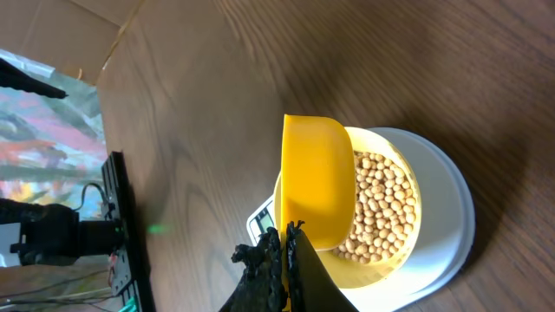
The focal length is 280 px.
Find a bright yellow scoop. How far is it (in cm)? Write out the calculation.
Location: (316, 148)
Edge pixels: (281, 180), (354, 186)
Size in pixels = √((354 - 281)² + (186 - 180)²) = 73 px
Physical size ≈ 3.1 cm
Depth = focal length · physical size / size in pixels = 280 · 3.1 / 73 = 11.9 cm
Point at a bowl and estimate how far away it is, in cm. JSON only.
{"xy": [353, 274], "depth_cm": 21.3}
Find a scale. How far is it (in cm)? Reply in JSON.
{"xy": [436, 259], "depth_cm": 20.2}
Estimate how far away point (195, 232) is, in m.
0.429
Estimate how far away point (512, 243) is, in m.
0.207
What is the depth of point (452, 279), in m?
0.224
